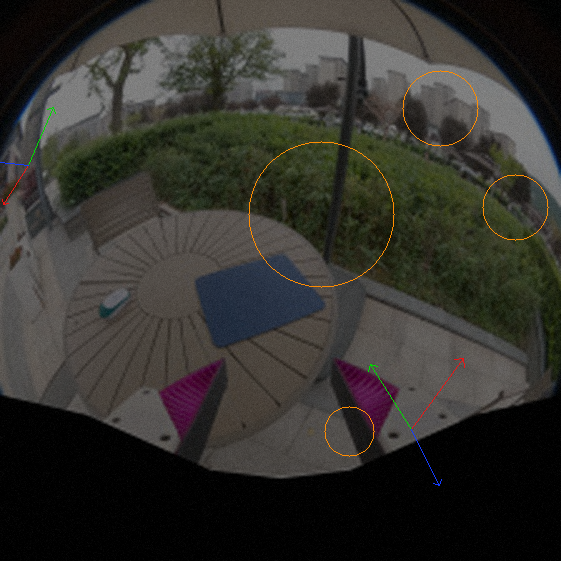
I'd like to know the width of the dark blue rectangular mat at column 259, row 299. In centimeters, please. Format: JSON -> {"value_cm": 25.1}
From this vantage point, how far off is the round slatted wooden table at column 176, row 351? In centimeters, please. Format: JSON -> {"value_cm": 37.7}
